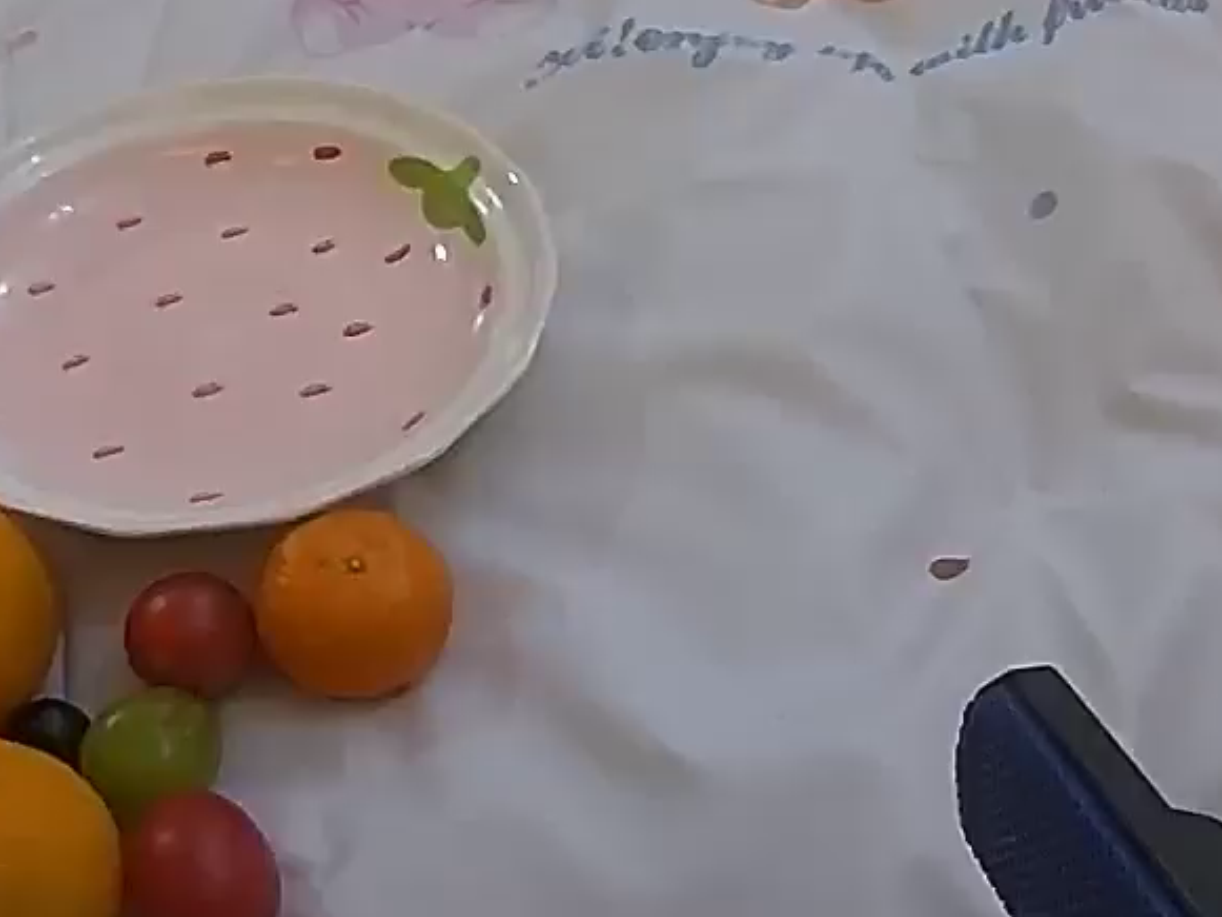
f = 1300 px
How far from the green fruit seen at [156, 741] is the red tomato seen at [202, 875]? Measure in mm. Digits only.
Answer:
38
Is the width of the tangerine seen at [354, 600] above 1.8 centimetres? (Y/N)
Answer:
Y
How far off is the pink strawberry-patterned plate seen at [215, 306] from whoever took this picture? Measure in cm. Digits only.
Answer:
39.6
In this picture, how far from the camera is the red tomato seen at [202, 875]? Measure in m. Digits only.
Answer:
0.233
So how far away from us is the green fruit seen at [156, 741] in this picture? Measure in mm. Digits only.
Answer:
264
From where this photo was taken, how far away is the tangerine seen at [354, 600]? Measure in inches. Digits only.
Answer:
11.0
